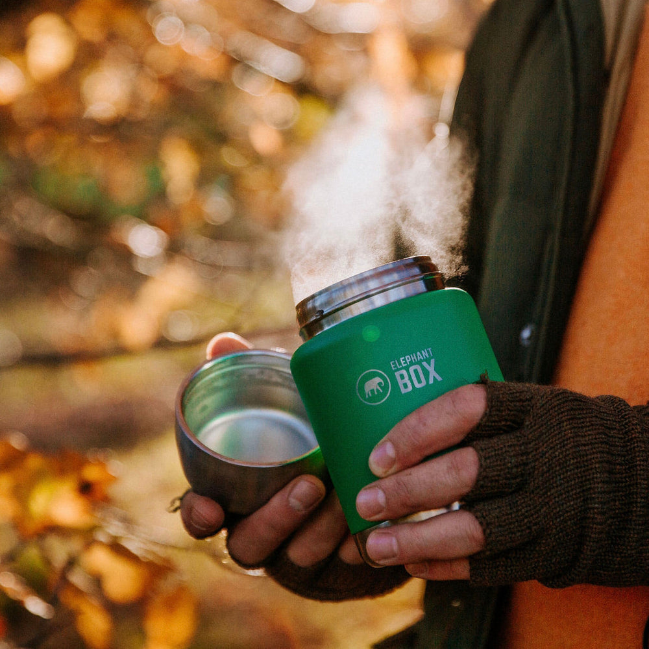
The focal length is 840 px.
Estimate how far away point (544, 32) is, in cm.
54.2
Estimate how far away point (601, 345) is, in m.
0.473
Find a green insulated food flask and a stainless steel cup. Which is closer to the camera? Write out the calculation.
Green insulated food flask: at (381, 362), depth ≈ 36.5 cm
Stainless steel cup: at (243, 429), depth ≈ 47.8 cm
Comparison: 36.5 < 47.8
Closer to the camera: green insulated food flask
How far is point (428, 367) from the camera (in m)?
0.370
